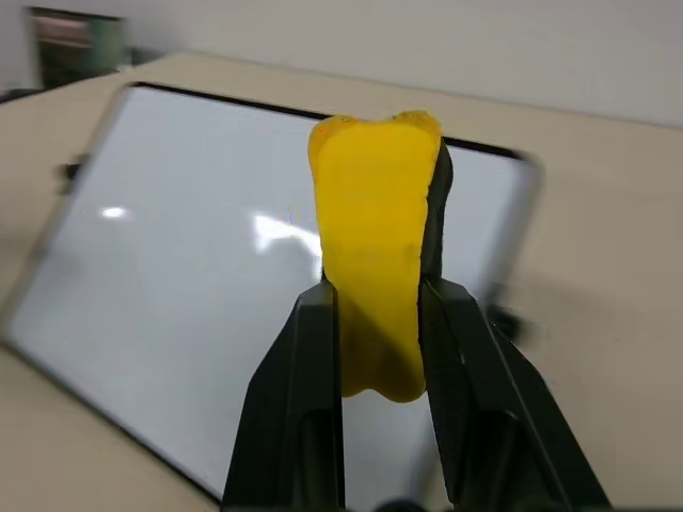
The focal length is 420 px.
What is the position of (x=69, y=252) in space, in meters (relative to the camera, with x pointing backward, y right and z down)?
(-0.277, -0.177, -0.002)

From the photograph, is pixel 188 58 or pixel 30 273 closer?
pixel 30 273

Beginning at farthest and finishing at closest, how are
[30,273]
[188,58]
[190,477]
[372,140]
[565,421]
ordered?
1. [188,58]
2. [30,273]
3. [190,477]
4. [372,140]
5. [565,421]

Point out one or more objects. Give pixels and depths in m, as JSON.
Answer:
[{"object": "small yellow block eraser", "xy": [376, 245], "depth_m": 0.090}]

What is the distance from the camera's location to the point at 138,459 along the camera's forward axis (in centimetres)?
21.4

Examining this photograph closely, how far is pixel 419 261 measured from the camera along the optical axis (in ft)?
0.294

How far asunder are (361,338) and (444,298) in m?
0.021

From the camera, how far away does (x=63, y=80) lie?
84.4 cm

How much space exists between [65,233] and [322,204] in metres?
0.261

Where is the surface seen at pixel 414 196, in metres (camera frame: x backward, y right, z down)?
(-0.089, 0.017, -0.012)

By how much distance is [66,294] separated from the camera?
0.269m

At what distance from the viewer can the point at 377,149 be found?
9.0 centimetres

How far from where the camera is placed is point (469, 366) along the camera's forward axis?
0.219ft

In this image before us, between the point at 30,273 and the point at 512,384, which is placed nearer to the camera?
the point at 512,384

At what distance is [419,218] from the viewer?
90 millimetres

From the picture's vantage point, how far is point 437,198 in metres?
0.093
